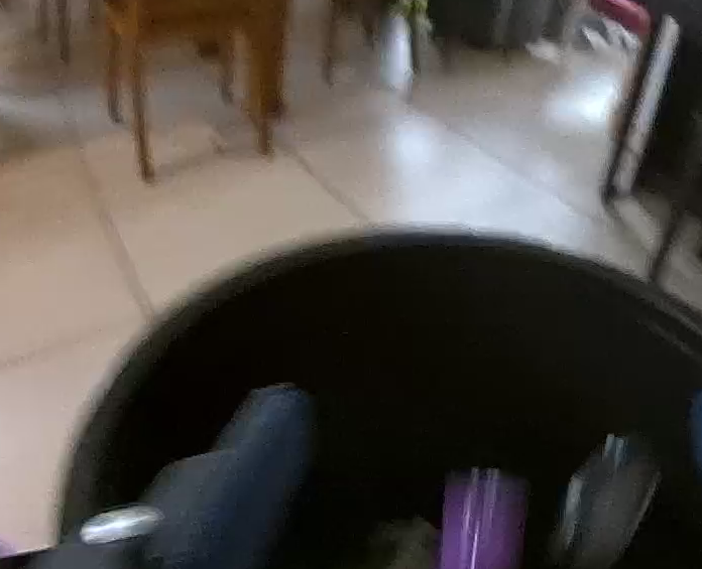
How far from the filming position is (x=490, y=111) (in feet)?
7.272

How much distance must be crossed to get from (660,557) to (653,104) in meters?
1.623

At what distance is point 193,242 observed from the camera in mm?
1458

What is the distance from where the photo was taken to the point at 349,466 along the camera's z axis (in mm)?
313

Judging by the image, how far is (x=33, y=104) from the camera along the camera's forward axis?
201.3cm

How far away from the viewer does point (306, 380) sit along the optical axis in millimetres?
274

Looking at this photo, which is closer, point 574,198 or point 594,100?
point 574,198

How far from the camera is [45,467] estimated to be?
3.097ft

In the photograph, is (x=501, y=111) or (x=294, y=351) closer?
(x=294, y=351)

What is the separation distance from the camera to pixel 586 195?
1755 millimetres

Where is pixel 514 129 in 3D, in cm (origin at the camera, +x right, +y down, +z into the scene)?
(56.5, -54.6, 208.8)

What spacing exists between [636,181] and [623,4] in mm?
955

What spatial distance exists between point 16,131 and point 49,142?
19.3cm

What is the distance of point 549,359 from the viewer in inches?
10.45

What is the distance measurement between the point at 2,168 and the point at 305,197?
0.965 metres

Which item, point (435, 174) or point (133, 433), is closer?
point (133, 433)

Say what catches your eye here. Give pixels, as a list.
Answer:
- clear crumpled container [605, 515]

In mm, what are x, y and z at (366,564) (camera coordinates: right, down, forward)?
(2, 167, 348)
